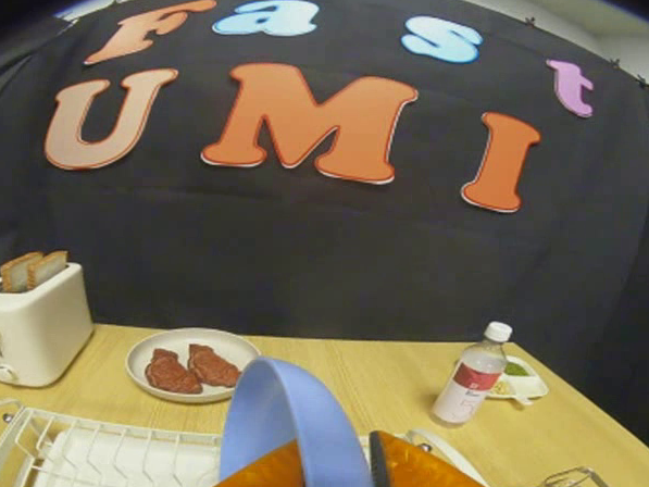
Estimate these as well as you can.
Q: From where the camera stands, is the white toaster at pixel <29, 326> or the spot at pixel <256, 475> closer? Answer in JSON.
A: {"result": "spot at pixel <256, 475>"}
Q: What's the distance from my viewpoint to the pale plate at pixel <147, 347>? Measure in centimetres. Answer in JSON.
A: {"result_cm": 47.9}
Q: The spot at pixel <66, 481> — depth? Measure in centimetres. Answer in JSON.
A: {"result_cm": 19.2}
Q: From this vantage point, how far off is the small dish at pixel <523, 384>? Measure in centimetres. Answer in JSON.
A: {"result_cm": 51.7}
Q: How far is the spot at pixel <364, 204> from where the picture was taken? Measure in centimetres. Answer in JSON.
A: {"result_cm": 66.1}
Q: Compute the depth of the spot at pixel <74, 435> in camera coordinates. Measure in centimetres. Answer in JSON.
A: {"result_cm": 26.1}
Q: Estimate the camera's range to the spot at pixel <583, 459>. Measure in centimetres. Answer in JSON.
A: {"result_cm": 31.9}
